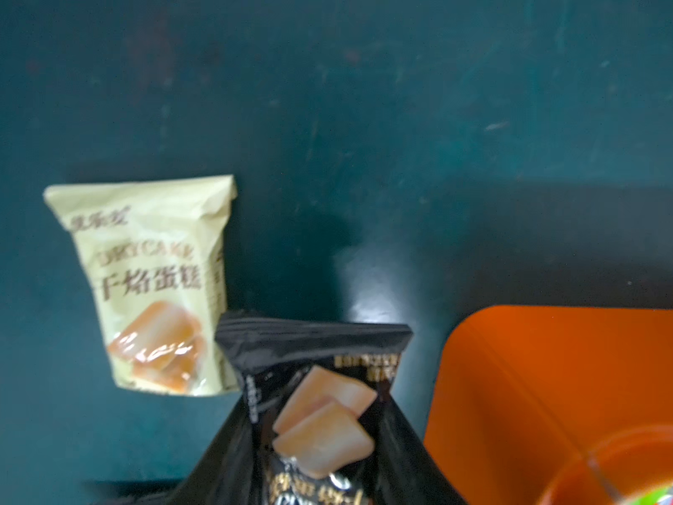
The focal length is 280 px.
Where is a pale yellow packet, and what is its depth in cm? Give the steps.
Location: (154, 285)
Edges: (139, 182), (151, 392)
Size in the image = √((151 − 139)² + (392 − 182)²) = 210 px
Actual size ≈ 6.4 cm
Depth = focal length × actual size ÷ size in the image = 280 × 6.4 ÷ 210 = 8.5 cm
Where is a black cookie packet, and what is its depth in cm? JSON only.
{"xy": [320, 415], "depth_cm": 7.0}
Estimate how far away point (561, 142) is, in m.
0.091
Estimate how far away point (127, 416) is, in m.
0.118
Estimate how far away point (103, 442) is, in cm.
12.2
